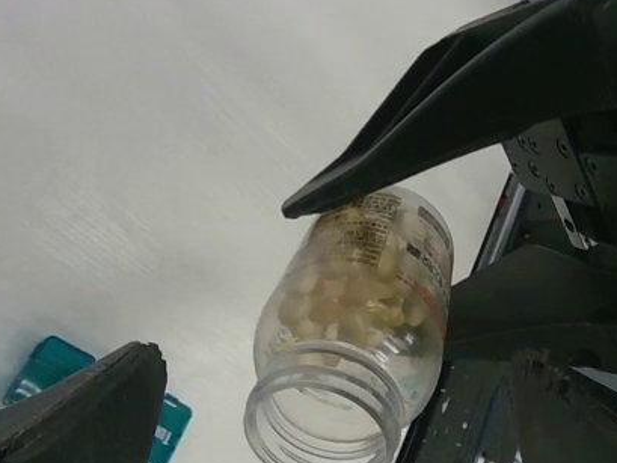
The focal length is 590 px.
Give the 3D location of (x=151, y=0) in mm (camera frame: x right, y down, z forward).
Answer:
(-98, -144, 391)

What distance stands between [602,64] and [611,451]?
0.070m

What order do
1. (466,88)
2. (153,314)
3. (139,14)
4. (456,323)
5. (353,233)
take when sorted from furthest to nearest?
(139,14) > (153,314) > (456,323) > (353,233) > (466,88)

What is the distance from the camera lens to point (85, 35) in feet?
1.178

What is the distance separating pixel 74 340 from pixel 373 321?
0.228 meters

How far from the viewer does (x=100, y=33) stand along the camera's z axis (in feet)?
1.198

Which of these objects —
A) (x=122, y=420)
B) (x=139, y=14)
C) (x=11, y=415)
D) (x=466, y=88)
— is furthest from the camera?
(x=139, y=14)

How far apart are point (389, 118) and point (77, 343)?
0.701 feet

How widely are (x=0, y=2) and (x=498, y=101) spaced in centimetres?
30.2

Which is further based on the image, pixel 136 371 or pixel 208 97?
pixel 208 97

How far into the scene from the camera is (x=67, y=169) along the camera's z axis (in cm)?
33.5

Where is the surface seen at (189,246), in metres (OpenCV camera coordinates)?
(-0.072, 0.010, 0.367)

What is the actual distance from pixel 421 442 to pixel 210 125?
0.279 meters

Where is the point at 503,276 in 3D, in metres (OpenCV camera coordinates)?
(0.067, 0.016, 0.201)

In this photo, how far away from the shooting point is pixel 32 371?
28.2cm

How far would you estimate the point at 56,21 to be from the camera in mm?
352

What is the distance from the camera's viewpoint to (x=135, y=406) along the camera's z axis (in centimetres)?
12.6

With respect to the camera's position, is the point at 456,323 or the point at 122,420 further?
the point at 456,323

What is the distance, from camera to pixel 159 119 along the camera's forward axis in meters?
0.375

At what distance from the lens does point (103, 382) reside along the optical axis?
0.112 m

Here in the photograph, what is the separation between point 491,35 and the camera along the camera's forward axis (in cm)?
16.3

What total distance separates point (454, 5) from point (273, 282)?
360 mm

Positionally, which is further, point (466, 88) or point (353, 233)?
point (353, 233)
